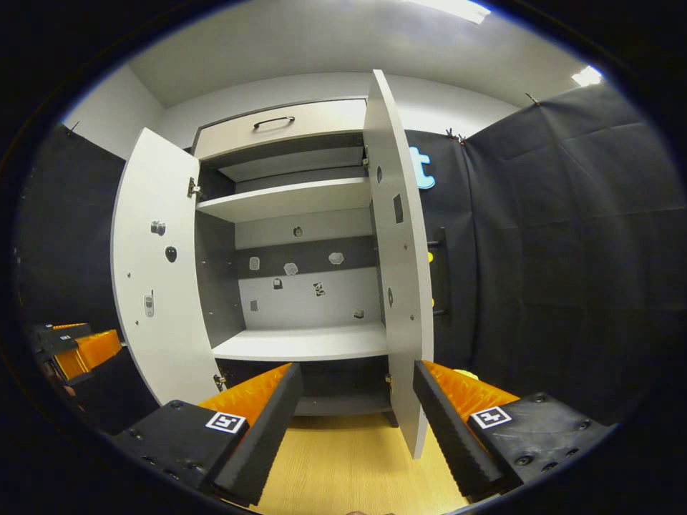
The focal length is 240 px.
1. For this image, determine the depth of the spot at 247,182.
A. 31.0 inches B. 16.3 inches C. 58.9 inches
A.
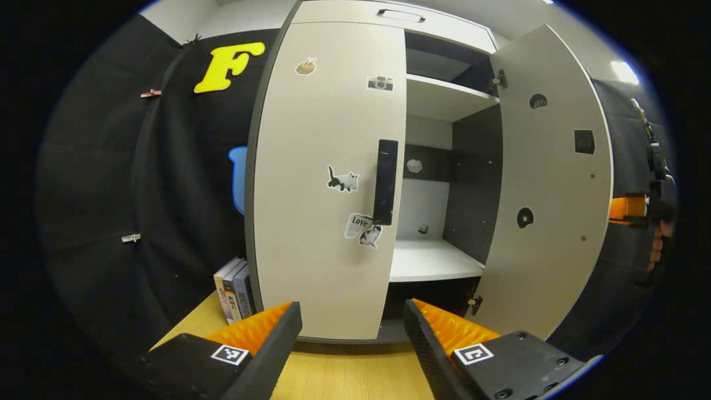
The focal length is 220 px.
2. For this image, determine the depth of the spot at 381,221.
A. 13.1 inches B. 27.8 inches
A.
